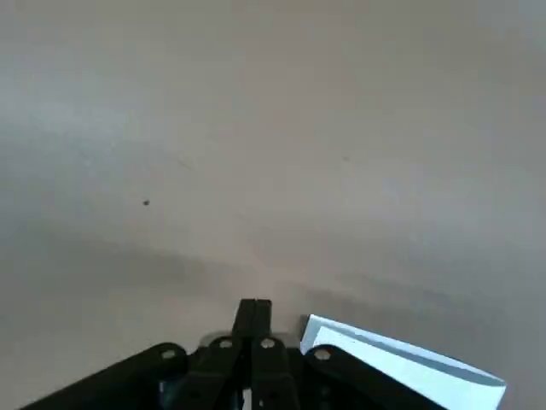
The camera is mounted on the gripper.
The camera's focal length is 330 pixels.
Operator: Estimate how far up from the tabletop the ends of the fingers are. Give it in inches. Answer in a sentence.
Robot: The drop is 3.0 inches.
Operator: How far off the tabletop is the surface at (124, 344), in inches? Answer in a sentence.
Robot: It's 0.0 inches up.
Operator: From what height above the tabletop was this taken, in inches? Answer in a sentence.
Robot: It's 9.1 inches up.
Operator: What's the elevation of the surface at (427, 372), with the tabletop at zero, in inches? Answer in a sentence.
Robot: Its height is 0.6 inches.
